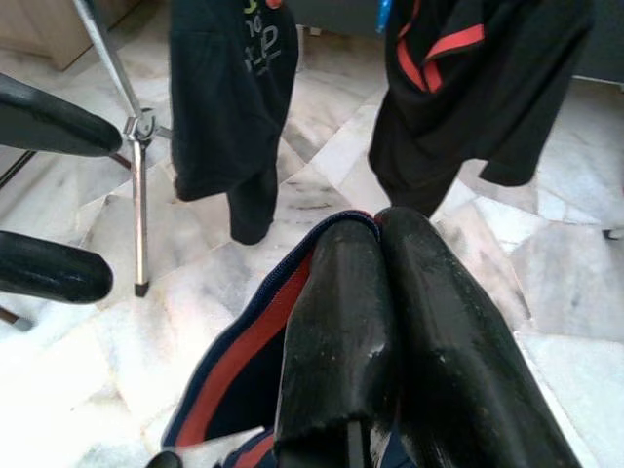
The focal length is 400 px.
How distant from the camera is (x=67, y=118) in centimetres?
15.4

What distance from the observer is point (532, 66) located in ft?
1.24

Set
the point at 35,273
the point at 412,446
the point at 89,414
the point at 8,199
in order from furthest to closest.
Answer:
the point at 8,199
the point at 89,414
the point at 35,273
the point at 412,446

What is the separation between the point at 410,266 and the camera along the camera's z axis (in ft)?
0.22

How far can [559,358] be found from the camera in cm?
83.1

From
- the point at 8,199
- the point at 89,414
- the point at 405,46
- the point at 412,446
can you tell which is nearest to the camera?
the point at 412,446

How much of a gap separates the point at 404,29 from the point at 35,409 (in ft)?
3.02

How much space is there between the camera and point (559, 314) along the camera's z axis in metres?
0.89

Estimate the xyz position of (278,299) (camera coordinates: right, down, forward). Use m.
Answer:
(-0.009, 0.018, 0.102)

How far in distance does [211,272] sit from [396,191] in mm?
471

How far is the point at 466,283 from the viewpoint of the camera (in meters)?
0.06

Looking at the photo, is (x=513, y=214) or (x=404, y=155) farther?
(x=513, y=214)

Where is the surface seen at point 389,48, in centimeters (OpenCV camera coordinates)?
(10.5, -24.7, 53.9)

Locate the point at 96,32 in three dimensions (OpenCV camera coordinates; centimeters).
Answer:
(-35.0, -31.6, 63.2)

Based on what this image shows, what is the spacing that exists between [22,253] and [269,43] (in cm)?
54.9

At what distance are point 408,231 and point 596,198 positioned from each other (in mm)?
1264

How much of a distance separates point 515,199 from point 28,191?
4.247 feet

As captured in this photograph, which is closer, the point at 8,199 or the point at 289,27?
the point at 289,27

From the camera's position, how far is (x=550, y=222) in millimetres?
1030

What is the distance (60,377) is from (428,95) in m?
0.85

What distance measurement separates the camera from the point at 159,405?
76.3cm

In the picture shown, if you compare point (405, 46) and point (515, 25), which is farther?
point (405, 46)

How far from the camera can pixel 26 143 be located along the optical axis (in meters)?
0.15
